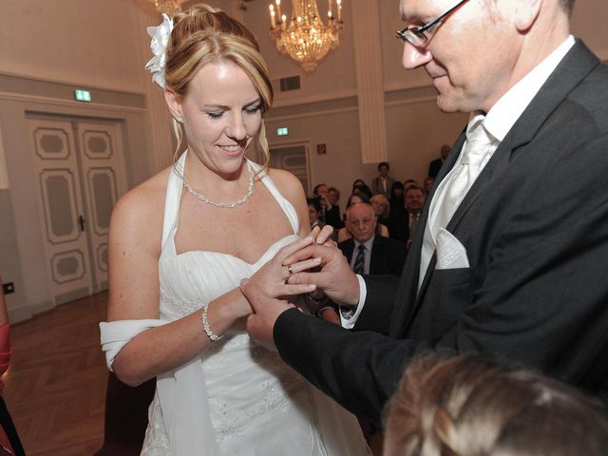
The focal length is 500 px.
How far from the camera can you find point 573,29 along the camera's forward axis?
424 inches

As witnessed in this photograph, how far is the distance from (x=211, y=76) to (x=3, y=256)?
6846mm

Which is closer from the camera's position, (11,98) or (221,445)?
(221,445)

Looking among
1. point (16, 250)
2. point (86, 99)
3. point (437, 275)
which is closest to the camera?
point (437, 275)

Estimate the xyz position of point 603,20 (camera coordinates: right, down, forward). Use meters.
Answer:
(6.27, -4.34, 10.54)

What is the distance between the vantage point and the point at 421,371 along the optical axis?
2.43 feet

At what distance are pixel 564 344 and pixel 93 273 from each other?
8927 millimetres

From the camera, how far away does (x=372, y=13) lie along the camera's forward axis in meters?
12.1

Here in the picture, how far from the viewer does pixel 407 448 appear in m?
0.68

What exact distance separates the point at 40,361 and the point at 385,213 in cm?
460

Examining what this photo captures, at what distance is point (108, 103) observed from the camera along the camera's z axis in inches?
356

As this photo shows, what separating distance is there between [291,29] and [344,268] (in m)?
7.83

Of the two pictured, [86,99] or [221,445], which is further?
[86,99]

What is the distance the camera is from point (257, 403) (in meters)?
1.69

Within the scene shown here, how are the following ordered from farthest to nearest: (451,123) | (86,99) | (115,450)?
(451,123), (86,99), (115,450)

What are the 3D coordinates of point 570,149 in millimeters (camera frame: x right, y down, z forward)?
(474, -139, 896)

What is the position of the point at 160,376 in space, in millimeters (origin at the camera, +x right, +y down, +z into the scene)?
(-476, 492, 1667)

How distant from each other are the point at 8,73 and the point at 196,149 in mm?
6981

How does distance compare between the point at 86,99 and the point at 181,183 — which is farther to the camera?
the point at 86,99

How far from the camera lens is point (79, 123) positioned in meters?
8.60

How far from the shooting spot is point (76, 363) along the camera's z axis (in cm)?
534

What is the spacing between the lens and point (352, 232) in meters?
4.69

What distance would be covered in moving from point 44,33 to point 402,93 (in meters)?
7.83
